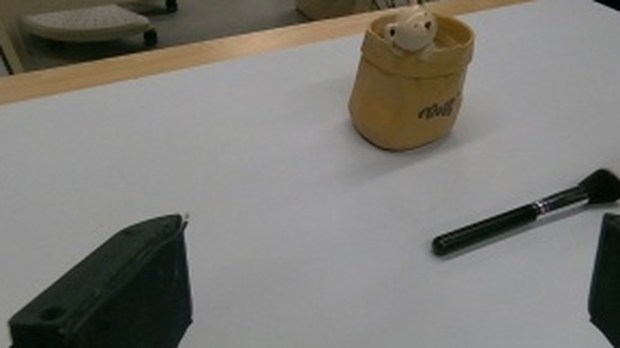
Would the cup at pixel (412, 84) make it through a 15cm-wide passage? yep
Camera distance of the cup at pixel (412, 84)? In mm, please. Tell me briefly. The range from the camera to the cup at pixel (412, 84) is 310mm.
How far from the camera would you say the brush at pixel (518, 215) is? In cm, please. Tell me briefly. The brush at pixel (518, 215) sits 28.7cm from the camera.
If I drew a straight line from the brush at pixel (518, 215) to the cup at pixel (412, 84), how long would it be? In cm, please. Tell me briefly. Straight-line distance, the brush at pixel (518, 215) to the cup at pixel (412, 84): 10.9cm.
